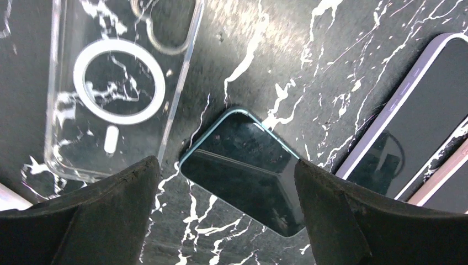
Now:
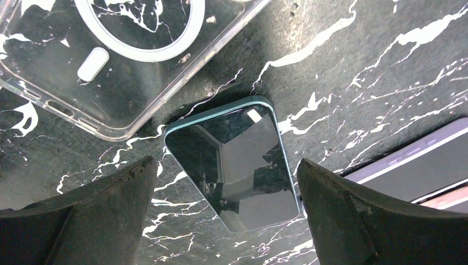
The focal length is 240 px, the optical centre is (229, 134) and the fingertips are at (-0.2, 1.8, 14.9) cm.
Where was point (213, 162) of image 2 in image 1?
[228, 175]
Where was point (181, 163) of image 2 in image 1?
[205, 187]
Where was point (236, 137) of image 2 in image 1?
[232, 146]
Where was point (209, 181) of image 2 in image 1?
[237, 194]
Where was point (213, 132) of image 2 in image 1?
[213, 150]
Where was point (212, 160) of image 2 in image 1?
[226, 174]
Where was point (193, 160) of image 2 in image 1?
[212, 180]
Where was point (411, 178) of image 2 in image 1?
[427, 113]
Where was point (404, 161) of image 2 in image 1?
[402, 101]
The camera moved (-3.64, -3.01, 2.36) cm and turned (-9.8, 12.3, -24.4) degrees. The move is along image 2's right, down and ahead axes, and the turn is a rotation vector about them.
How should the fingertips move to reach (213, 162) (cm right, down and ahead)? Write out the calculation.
Match in image 1: (228, 175)
Lens distortion: small
With the camera's turn undone = (228, 175) rotated by (9.8, -12.3, 24.4) degrees = (169, 120)
Shift in x = 169 − 213 = -44 px
Pixels from centre = 169 − 229 = -60 px
Depth = (focal length × move right − pixels from centre × move ahead) ÷ shift = (240 × (-3.64) − (-60) × 2.36) ÷ (-44) = (-873.6 − (-141.6)) ÷ (-44) = -732 ÷ (-44) = 16.6 cm
Right of the camera = (x − centre x) × depth ÷ focal length = (213 − 229) × 16.6 ÷ 240 = -1.1 cm
Down from the camera = (y − centre y) × depth ÷ focal length = (162 − 134) × 16.6 ÷ 240 = 1.9 cm
From the fingertips = (right, down, depth) − fingertips = (-1.1, 1.9, 16.6) − (-0.2, 1.8, 14.9) = (-0.9, 0.1, 1.7) cm
Between the fingers? maybe
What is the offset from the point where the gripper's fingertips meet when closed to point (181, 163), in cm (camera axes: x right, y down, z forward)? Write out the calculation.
Match in image 1: (205, 187)
Lens distortion: small
With the camera's turn undone = (205, 187) rotated by (9.8, -12.3, 24.4) degrees = (141, 122)
Shift in y = 122 − 163 = -41 px
Pixels from centre = 122 − 134 = -12 px
Depth = (focal length × move down − pixels from centre × move ahead) ÷ shift = (240 × (-3.01) − (-12) × 2.36) ÷ (-41) = (-722.4 − (-28.32)) ÷ (-41) = -694.08 ÷ (-41) = 16.9 cm
Right of the camera = (x − centre x) × depth ÷ focal length = (181 − 229) × 16.9 ÷ 240 = -3.4 cm
Down from the camera = (y − centre y) × depth ÷ focal length = (163 − 134) × 16.9 ÷ 240 = 2.0 cm
From the fingertips = (right, down, depth) − fingertips = (-3.4, 2.0, 16.9) − (-0.2, 1.8, 14.9) = (-3.2, 0.2, 2.0) cm
Between the fingers? maybe
